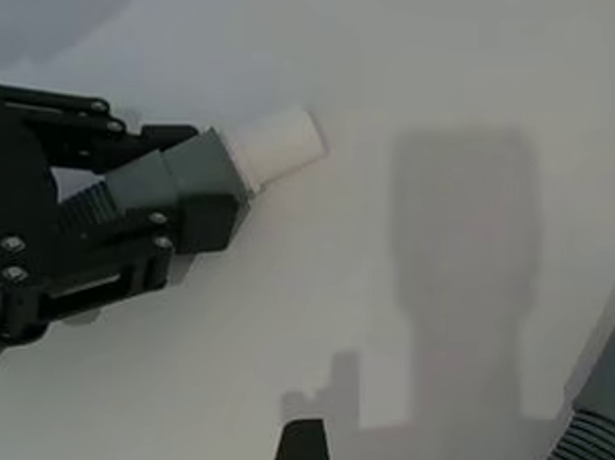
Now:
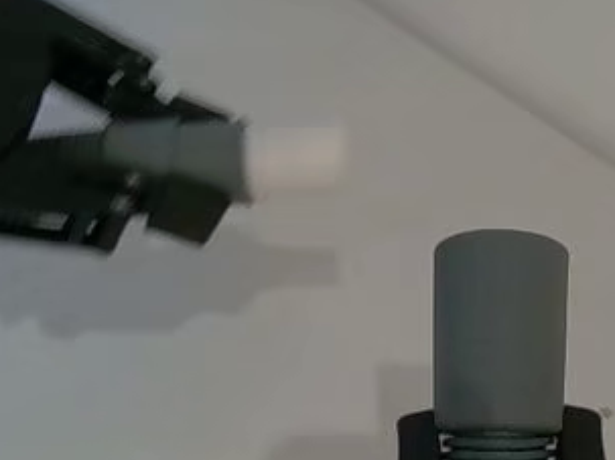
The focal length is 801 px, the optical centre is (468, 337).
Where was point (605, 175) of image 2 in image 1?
out of view
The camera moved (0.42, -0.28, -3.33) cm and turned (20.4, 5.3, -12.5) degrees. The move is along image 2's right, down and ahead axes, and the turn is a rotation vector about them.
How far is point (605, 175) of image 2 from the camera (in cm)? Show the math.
Same point in image 1: out of view, so can't triangulate
Depth by eye ≈ 42.1 cm
